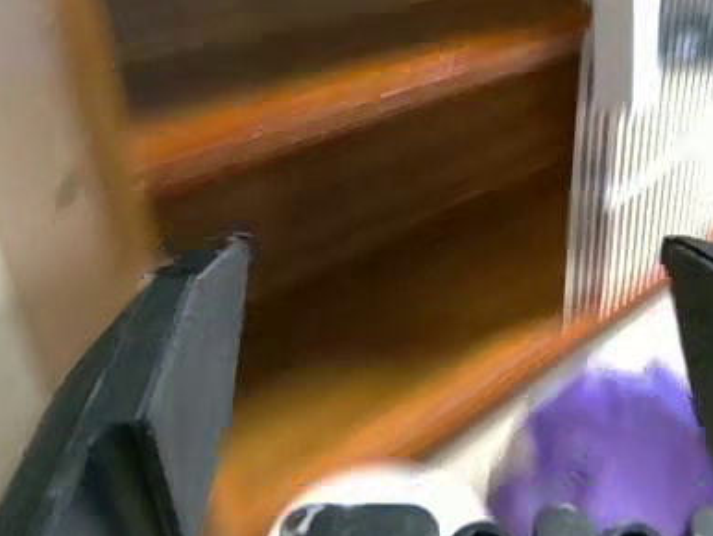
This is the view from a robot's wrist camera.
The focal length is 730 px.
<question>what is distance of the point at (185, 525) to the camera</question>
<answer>8.3 centimeters</answer>
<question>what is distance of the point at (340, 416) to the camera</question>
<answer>32.1 centimeters</answer>
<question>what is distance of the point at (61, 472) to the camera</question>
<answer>6.9 centimeters</answer>
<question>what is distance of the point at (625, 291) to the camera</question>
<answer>38.1 centimeters</answer>
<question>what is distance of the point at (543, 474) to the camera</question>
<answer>24.5 centimeters</answer>
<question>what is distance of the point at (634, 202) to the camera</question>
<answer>36.6 centimeters</answer>
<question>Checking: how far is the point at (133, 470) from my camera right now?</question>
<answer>7.4 centimeters</answer>
